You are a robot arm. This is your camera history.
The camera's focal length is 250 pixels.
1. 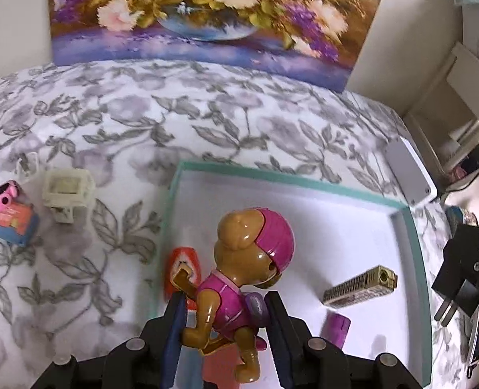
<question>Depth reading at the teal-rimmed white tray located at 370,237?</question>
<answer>0.265 m</answer>
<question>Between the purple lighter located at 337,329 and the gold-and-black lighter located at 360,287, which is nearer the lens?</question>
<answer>the gold-and-black lighter</answer>
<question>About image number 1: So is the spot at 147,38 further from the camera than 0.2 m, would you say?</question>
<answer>yes</answer>
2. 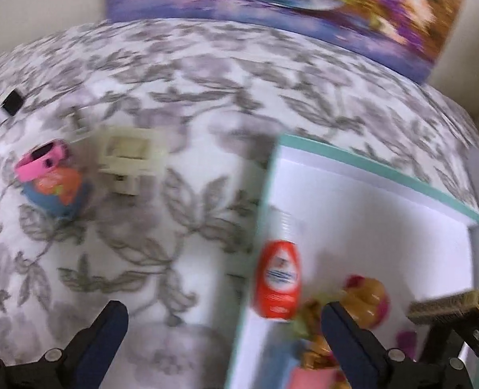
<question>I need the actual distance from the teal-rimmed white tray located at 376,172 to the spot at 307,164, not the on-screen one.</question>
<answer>0.065 m</answer>
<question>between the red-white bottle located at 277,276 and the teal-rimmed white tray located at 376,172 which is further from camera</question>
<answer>the teal-rimmed white tray</answer>
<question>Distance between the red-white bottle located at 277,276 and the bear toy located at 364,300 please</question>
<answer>0.059 m</answer>
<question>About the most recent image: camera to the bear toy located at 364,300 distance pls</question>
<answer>0.129 m</answer>
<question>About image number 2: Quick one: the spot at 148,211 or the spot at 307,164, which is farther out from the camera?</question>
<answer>the spot at 307,164</answer>
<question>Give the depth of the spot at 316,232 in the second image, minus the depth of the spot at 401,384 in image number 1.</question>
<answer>0.139 m</answer>
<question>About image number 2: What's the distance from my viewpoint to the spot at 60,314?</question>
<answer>0.136 m</answer>
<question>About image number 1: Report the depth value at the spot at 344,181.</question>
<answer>0.306 m</answer>
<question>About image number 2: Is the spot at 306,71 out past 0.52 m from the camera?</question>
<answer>no</answer>
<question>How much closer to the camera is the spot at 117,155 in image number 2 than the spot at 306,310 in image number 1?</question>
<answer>0.027 m</answer>
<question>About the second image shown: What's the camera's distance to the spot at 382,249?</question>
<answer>0.185 m</answer>
